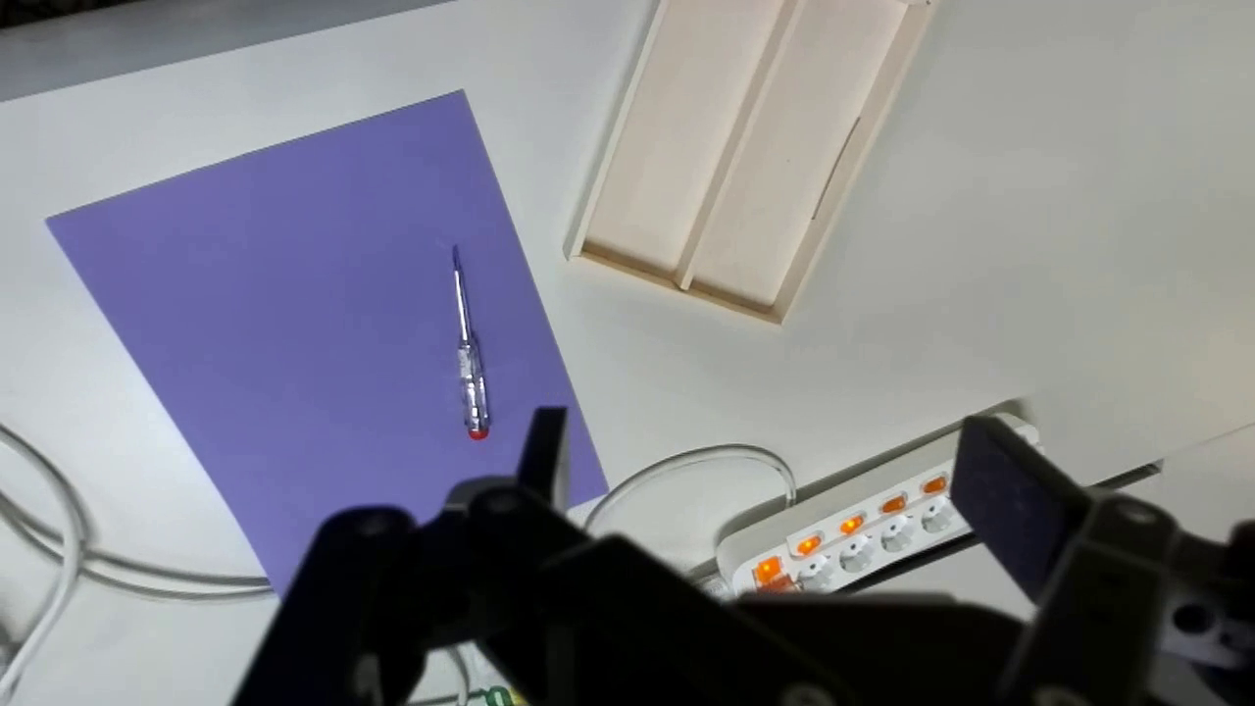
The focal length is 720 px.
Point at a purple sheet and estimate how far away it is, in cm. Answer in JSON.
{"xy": [263, 266], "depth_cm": 46.6}
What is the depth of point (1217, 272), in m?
0.695
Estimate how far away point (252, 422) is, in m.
0.498
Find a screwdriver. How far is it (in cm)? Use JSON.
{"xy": [468, 346], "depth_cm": 51.6}
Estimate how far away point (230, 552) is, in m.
0.525
